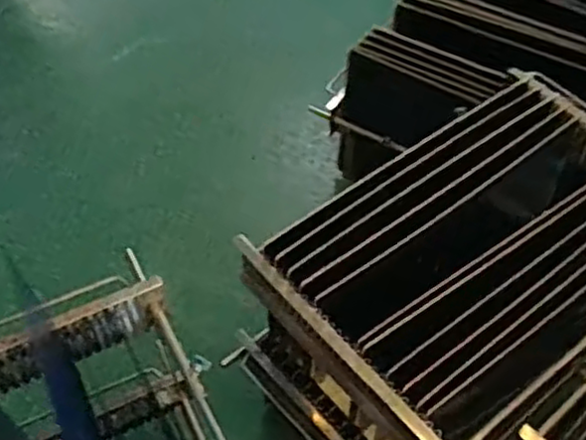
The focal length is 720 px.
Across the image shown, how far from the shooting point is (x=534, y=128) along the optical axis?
1131 mm

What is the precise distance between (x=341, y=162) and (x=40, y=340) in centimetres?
100.8

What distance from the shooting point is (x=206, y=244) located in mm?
1614

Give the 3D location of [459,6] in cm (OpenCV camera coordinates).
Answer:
(39.0, -49.9, 170.6)

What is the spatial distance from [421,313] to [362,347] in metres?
0.087

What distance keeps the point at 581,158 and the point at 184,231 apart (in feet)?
2.867

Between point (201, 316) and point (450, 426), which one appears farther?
point (201, 316)

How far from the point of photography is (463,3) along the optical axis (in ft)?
5.596

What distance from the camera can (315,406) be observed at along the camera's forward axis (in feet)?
3.671

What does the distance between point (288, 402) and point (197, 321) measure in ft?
1.441

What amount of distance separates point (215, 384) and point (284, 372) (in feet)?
1.079

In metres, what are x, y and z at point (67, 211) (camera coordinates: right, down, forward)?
(-0.543, -0.020, 1.765)

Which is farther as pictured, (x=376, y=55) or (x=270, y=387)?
(x=376, y=55)

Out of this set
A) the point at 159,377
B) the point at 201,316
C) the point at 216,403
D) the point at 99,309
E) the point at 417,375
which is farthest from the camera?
the point at 201,316

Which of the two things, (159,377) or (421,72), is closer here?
(159,377)

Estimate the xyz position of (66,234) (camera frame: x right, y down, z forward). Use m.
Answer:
(-0.534, 0.037, 1.726)

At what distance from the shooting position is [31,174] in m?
1.831

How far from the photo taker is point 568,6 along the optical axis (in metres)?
1.837

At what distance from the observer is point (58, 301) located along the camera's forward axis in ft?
3.121

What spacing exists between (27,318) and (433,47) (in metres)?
1.138

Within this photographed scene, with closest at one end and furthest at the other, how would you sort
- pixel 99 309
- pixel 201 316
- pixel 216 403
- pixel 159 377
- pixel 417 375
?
pixel 417 375
pixel 99 309
pixel 159 377
pixel 216 403
pixel 201 316

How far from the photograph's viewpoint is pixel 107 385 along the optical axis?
1.034 metres

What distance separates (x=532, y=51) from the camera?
5.561 ft
